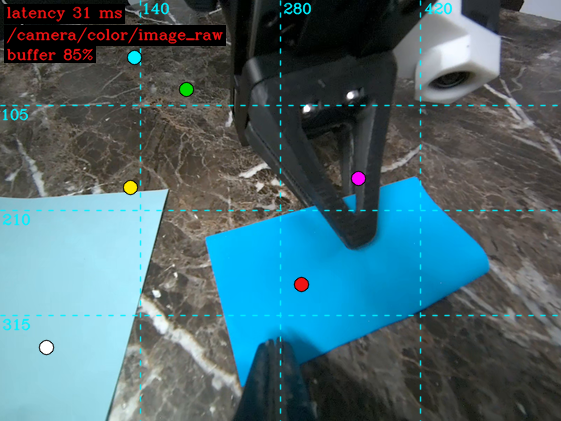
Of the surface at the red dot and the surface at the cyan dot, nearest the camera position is the surface at the red dot.
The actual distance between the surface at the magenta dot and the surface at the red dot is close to 0.05 m.
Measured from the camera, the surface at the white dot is 0.10 m away.
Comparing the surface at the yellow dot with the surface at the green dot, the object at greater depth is the surface at the green dot.
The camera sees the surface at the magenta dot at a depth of 0.11 m.
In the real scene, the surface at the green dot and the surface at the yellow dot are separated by 0.12 m, point to point.
